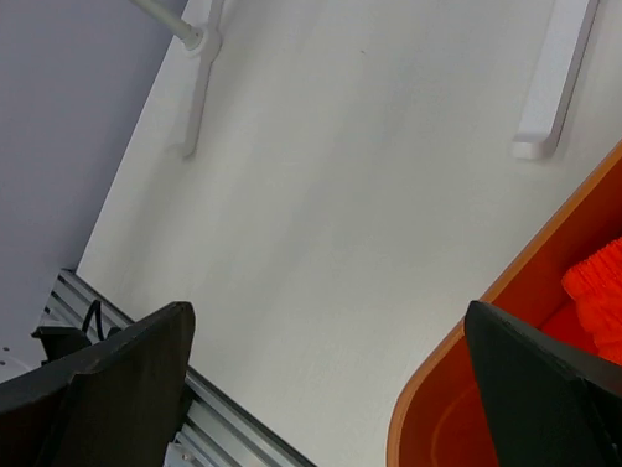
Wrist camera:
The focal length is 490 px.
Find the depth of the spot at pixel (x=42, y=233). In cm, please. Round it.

The spot at pixel (x=42, y=233) sits about 81 centimeters away.

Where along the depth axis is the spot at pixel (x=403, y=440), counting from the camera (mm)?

257 millimeters from the camera.

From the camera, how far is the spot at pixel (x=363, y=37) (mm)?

About 571 millimeters.

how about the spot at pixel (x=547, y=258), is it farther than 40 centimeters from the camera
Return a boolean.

False

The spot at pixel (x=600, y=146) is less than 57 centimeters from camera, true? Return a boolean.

True

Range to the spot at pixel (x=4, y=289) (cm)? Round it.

I'd estimate 79 centimeters.

